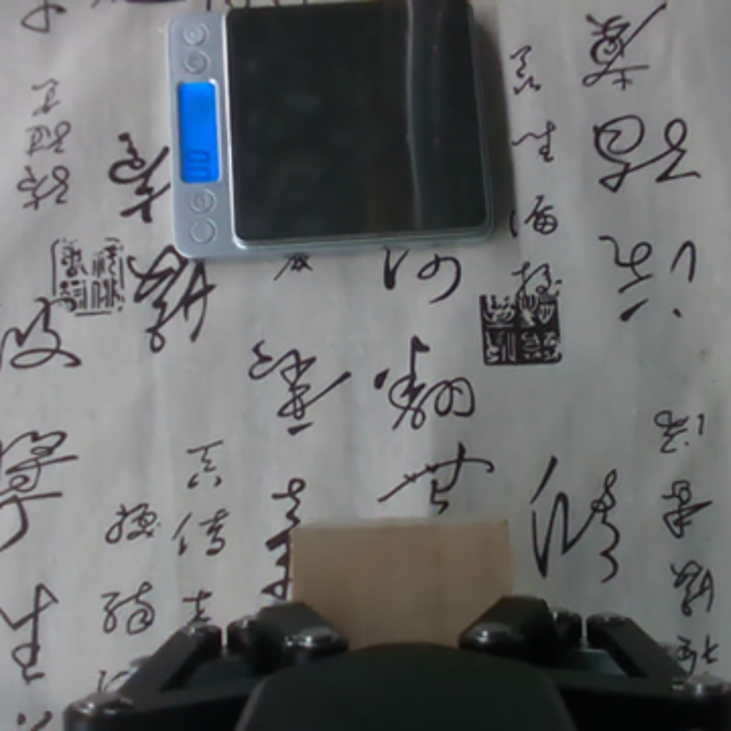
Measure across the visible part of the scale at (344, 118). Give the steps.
Real size ~ 12.1 cm
Edges: (176, 137), (484, 115)
Apparent size = sqrt((484 - 176)**2 + (137 - 115)**2) = 309 px
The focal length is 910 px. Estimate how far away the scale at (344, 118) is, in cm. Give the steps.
Depth = focal length * real size / apparent size = 910 * 12.1 / 309 = 35.6 cm
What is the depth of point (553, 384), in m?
0.353
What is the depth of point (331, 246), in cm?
35.4
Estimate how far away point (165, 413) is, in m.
0.350
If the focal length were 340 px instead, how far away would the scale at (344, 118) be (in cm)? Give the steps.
Depth = focal length * real size / apparent size = 340 * 12.1 / 309 = 13.3 cm
